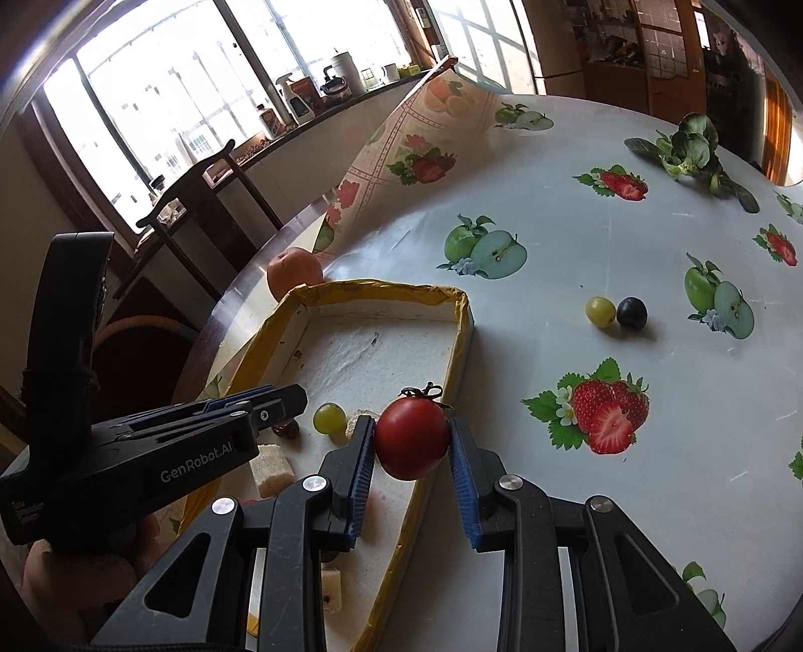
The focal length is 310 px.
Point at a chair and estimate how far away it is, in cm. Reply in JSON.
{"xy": [201, 201], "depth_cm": 83.3}
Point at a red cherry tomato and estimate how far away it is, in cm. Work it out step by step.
Position in the image: (412, 440)
Edges: (375, 430), (450, 432)
Size in the image = sqrt((450 - 375)^2 + (432 - 430)^2) = 75 px
Real size: about 2.8 cm
Depth = focal length * real size / size in the image = 310 * 2.8 / 75 = 11.6 cm
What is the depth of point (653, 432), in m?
0.159
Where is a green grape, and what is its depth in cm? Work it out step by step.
Position in the image: (328, 419)
Edges: (312, 419), (347, 419)
Size in the image = 347 - 312 = 35 px
Real size: about 2.8 cm
Depth = focal length * real size / size in the image = 310 * 2.8 / 35 = 24.8 cm
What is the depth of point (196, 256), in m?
0.918
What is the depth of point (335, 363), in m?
0.285
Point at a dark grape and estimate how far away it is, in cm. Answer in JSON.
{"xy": [632, 313], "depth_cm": 19.6}
